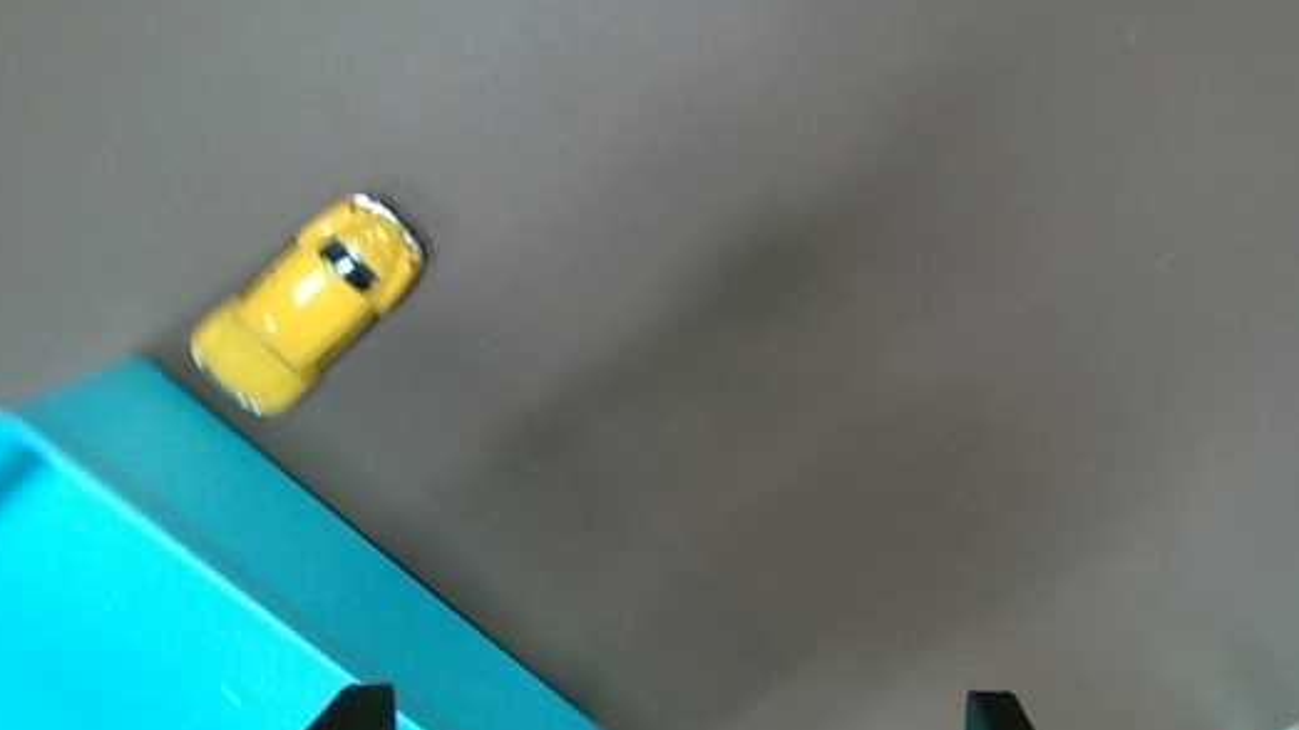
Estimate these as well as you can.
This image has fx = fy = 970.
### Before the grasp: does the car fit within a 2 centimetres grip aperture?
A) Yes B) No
B

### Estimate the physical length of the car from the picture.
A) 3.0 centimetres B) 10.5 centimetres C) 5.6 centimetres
B

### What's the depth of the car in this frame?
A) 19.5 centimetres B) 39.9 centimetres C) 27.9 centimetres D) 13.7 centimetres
B

